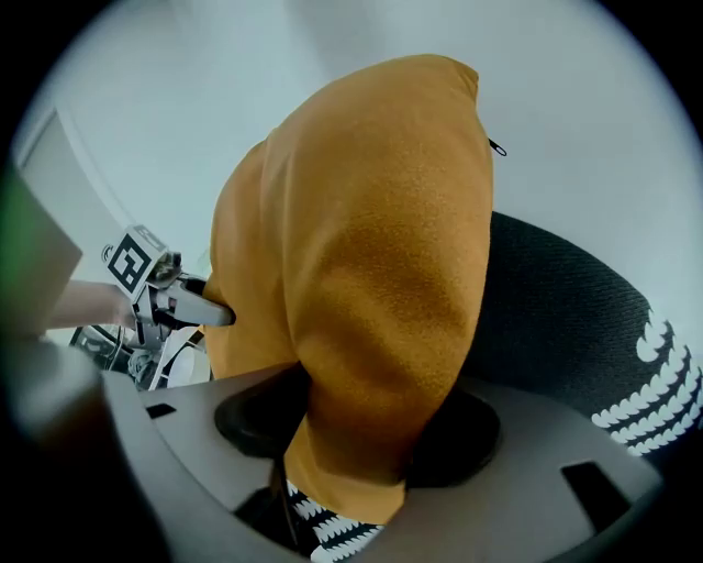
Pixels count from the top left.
closest to lens, point <437, 340> or point <208, 318> - Point <437, 340>.
point <374, 315> distance from viewpoint - 69 mm.
depth reading for point <460, 300> - 59 mm.
range to point <361, 291> - 71 mm.
Distance (point <460, 300>, point <437, 345>) - 20 mm.
camera range to point <437, 345> - 59 mm.
measured depth of point <377, 351> - 65 mm.
